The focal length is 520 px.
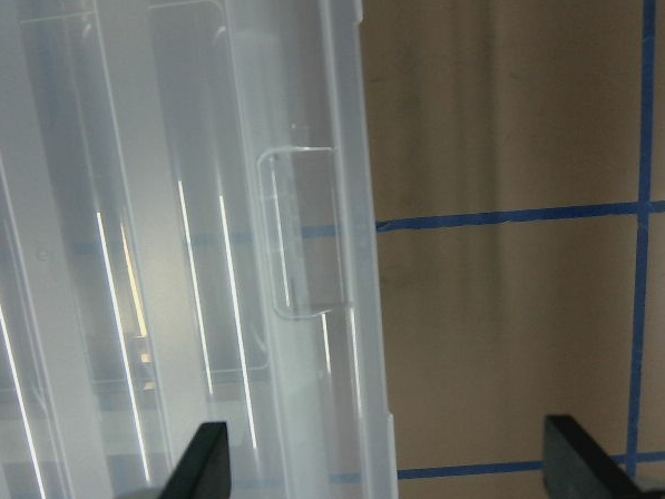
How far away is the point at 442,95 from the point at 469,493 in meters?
0.37

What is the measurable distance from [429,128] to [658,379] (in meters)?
0.31

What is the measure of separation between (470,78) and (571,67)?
0.08m

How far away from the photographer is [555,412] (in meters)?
0.47

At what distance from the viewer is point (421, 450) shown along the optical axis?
1.588 ft

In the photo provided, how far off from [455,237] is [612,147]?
0.483 feet

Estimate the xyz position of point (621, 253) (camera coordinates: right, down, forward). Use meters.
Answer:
(0.248, 0.003, 0.439)

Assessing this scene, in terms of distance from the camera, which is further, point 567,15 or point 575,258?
point 575,258

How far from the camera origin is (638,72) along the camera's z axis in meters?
0.41

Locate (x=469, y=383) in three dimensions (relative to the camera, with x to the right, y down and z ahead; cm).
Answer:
(12.4, 12.2, 46.8)

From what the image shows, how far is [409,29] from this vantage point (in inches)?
15.94

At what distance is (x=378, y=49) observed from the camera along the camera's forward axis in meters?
0.41

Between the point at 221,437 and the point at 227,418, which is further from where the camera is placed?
the point at 227,418

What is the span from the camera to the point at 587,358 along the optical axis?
1.510ft

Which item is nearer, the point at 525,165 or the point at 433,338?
the point at 525,165

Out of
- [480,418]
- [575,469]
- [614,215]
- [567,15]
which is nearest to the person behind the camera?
[575,469]

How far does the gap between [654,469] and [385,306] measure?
0.999 feet

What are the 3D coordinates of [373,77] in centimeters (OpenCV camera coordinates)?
(3.3, -13.8, 41.3)

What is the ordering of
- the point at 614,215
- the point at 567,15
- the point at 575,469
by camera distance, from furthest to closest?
the point at 614,215 → the point at 567,15 → the point at 575,469

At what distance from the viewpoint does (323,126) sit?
1.357 feet

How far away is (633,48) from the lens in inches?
15.90

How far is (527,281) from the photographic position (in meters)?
0.45

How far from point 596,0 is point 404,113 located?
171 millimetres
